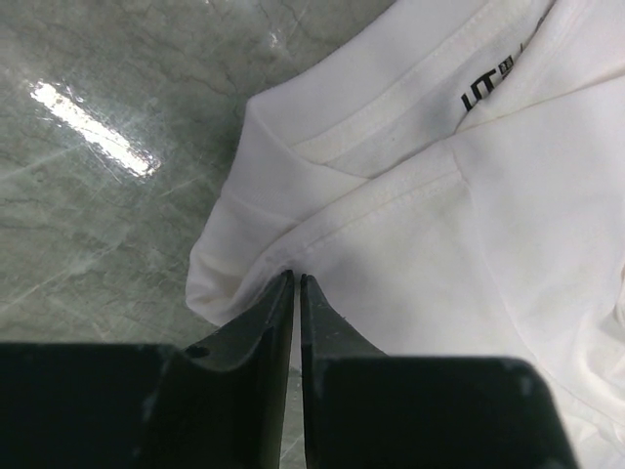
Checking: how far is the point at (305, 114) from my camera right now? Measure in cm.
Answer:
12.6cm
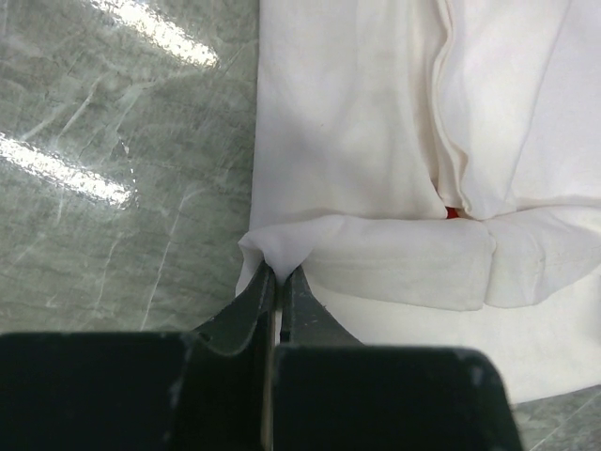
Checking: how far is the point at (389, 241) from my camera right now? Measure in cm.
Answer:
16.5cm
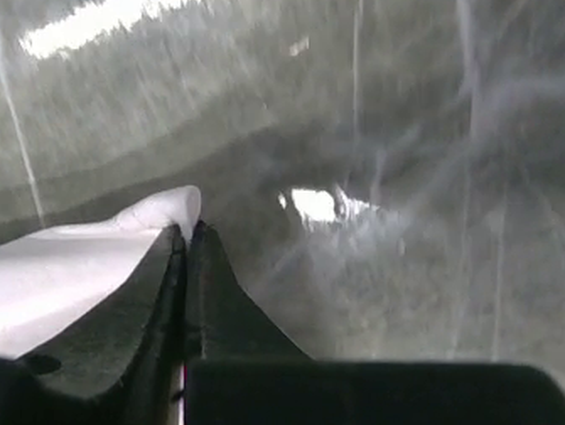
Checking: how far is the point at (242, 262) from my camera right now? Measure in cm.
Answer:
17.7cm
